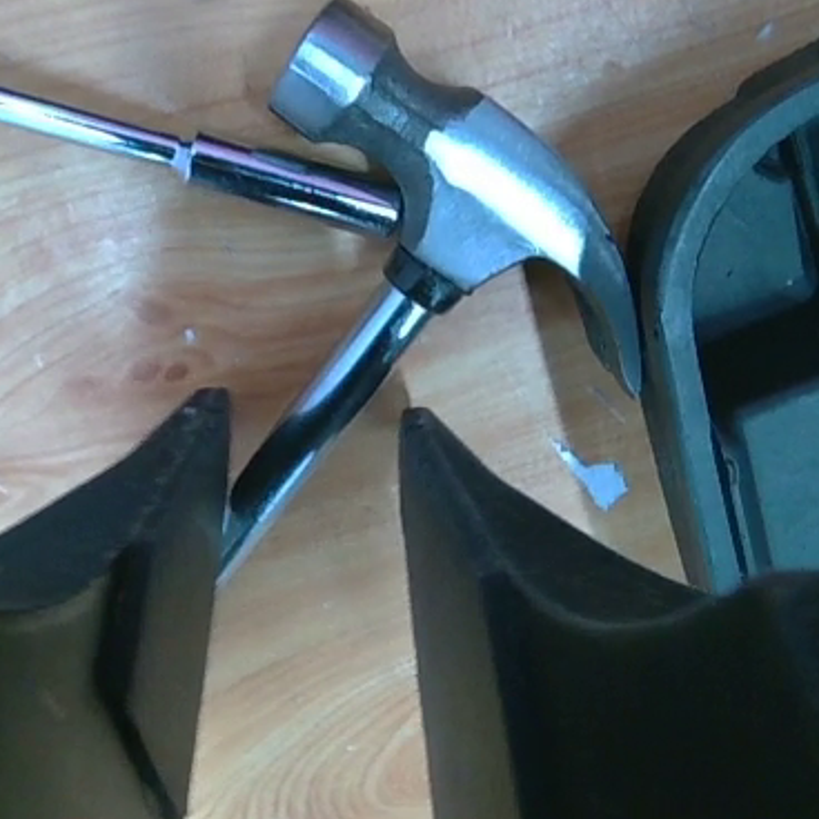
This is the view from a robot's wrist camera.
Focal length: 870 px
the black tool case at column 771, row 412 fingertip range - 7.1 centimeters
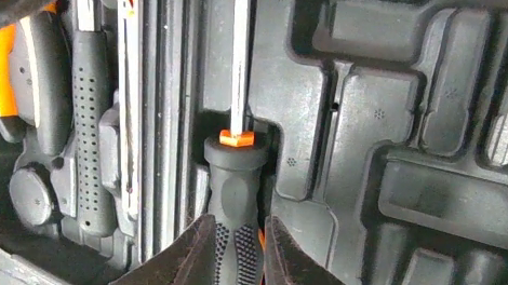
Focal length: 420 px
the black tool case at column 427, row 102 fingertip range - 7.5 centimeters
